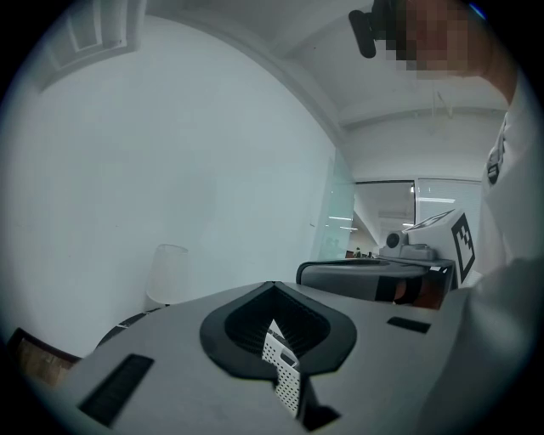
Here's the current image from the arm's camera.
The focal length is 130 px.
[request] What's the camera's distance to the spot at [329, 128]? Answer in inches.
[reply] About 69.4 in
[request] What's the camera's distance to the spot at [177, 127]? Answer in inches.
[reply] About 17.8 in
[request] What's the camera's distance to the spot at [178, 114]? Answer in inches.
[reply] About 17.3 in
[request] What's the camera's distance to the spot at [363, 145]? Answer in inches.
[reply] About 68.2 in
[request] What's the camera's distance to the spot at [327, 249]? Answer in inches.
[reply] About 53.0 in
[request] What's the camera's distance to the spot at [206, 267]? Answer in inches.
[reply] About 24.2 in
